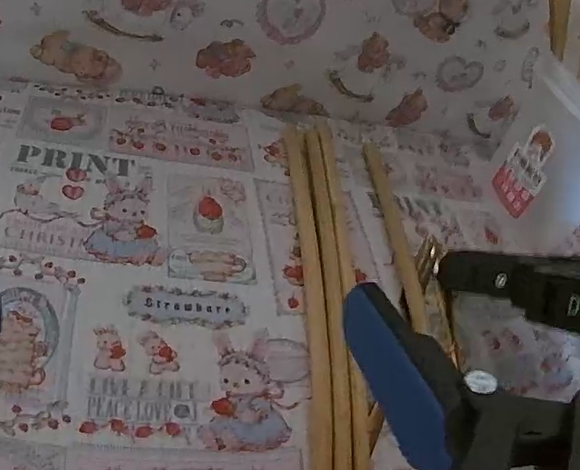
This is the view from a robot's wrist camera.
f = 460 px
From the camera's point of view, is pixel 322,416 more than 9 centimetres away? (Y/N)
Y
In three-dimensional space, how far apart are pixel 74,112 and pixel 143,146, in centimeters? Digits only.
4.0
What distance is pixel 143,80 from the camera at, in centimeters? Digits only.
22.0
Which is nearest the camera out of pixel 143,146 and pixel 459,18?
pixel 143,146
